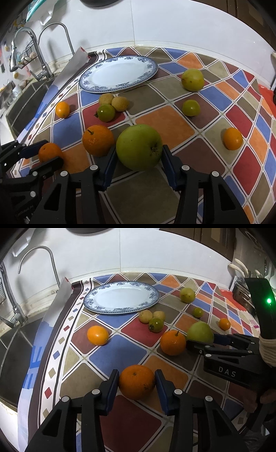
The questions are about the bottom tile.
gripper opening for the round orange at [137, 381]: 37 mm
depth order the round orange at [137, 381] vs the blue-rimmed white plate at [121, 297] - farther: The blue-rimmed white plate
